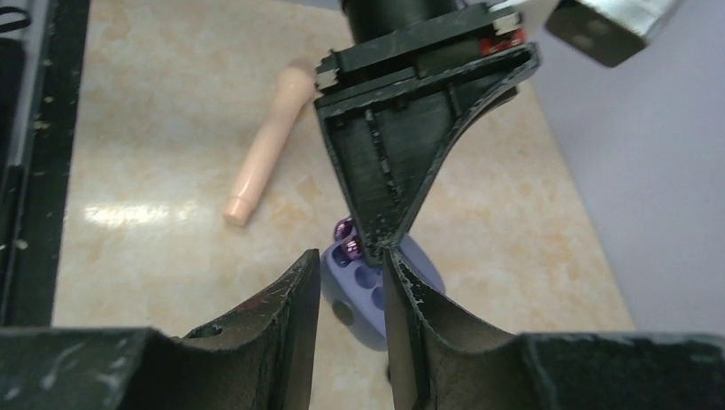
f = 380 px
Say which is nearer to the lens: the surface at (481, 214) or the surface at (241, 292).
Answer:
the surface at (241, 292)
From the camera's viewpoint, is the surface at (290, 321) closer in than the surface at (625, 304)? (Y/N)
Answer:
Y
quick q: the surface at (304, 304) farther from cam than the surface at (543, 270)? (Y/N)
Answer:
N
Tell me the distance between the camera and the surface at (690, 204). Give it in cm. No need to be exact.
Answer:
~50 cm
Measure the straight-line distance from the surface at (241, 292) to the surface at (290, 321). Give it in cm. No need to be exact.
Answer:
~33 cm
